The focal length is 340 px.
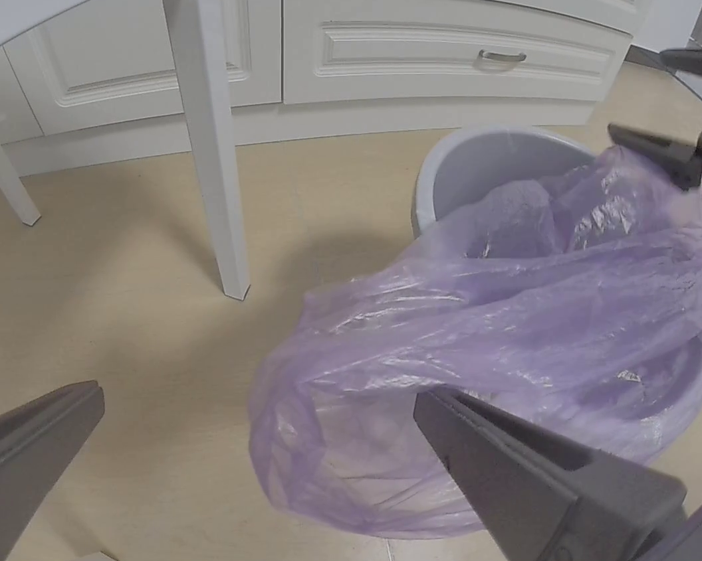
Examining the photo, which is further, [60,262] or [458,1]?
[458,1]

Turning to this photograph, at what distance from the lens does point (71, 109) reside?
0.356 metres

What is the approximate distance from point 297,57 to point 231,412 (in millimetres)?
476

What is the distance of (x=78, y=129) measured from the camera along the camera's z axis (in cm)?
39.7

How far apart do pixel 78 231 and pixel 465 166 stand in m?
0.507

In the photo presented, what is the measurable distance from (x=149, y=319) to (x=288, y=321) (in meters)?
0.167

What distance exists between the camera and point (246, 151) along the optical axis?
543mm

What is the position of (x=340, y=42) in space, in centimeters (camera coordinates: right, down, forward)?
(0.2, -34.3, 43.3)

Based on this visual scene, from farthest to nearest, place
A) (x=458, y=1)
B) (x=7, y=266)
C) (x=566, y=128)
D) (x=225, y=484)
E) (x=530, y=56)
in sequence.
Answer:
1. (x=566, y=128)
2. (x=530, y=56)
3. (x=458, y=1)
4. (x=7, y=266)
5. (x=225, y=484)

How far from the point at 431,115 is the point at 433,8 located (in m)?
0.213

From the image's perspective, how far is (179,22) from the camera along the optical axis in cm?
13.8

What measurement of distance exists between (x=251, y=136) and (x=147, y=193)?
7.99 inches

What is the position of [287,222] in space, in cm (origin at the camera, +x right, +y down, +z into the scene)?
(-8.8, -8.1, 47.8)

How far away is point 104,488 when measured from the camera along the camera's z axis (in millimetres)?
263

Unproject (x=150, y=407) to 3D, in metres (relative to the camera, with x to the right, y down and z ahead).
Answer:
(-0.201, 0.143, 0.317)

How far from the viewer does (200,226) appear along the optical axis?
448mm

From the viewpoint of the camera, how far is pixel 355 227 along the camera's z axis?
19.57 inches

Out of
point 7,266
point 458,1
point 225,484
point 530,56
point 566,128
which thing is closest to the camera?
point 225,484

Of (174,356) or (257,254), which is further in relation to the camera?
(257,254)

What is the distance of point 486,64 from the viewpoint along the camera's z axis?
0.545 metres

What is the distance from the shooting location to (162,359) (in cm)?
34.6

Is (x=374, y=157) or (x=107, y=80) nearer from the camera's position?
(x=107, y=80)

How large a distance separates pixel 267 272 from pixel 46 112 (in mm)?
426
